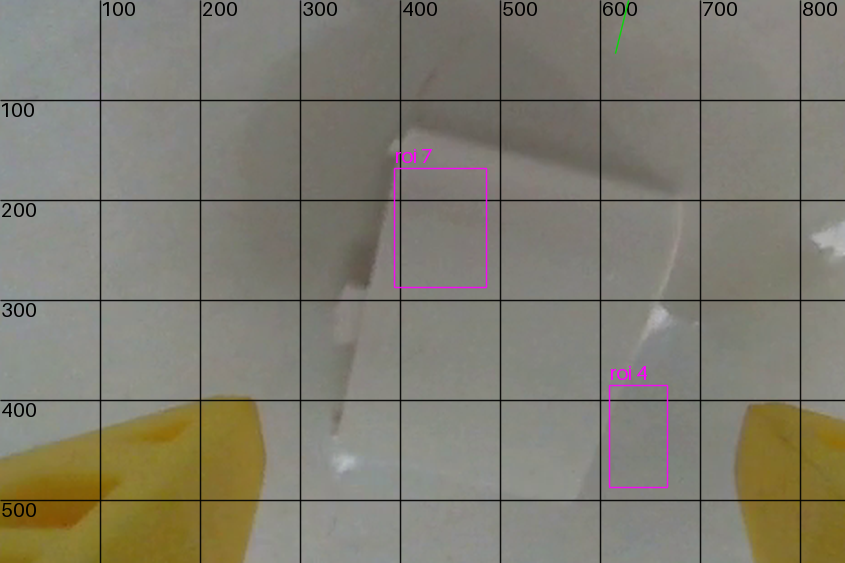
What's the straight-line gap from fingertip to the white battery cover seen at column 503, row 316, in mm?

18

